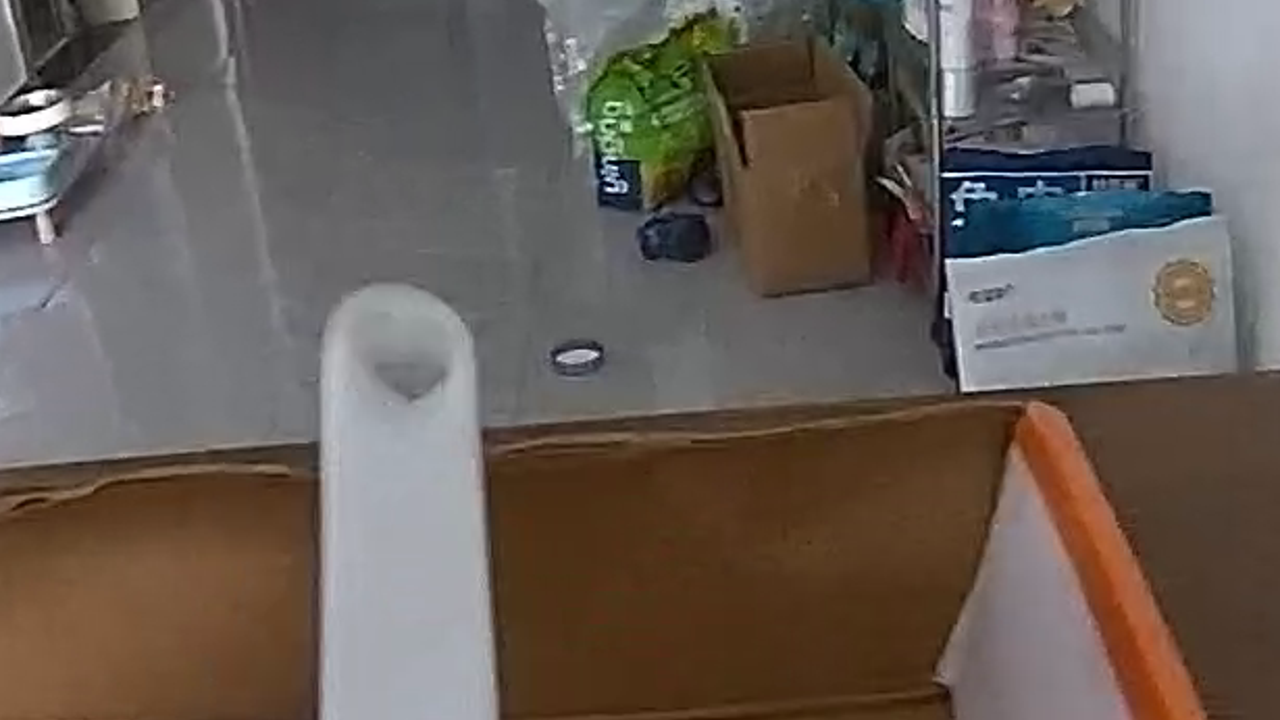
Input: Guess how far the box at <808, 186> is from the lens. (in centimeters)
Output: 204.7
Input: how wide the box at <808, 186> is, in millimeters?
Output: 198
